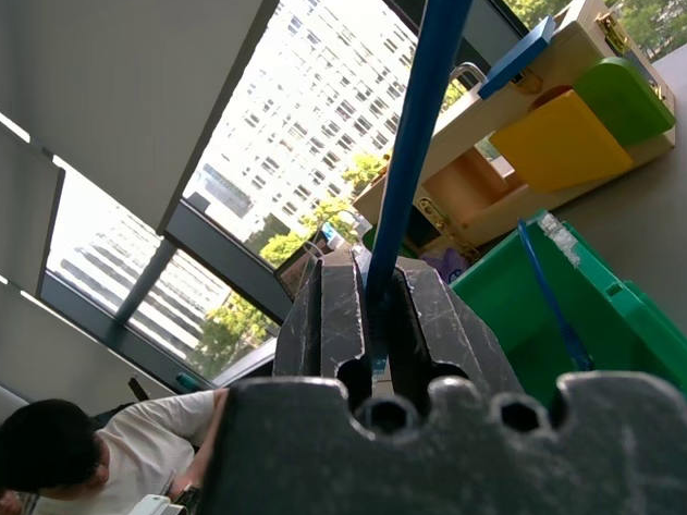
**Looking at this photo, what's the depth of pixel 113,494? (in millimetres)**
970 mm

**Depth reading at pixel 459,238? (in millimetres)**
525 mm

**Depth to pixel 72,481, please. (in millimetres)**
887 mm

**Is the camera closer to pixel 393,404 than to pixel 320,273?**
Yes

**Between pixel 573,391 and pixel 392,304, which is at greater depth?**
Pixel 392,304

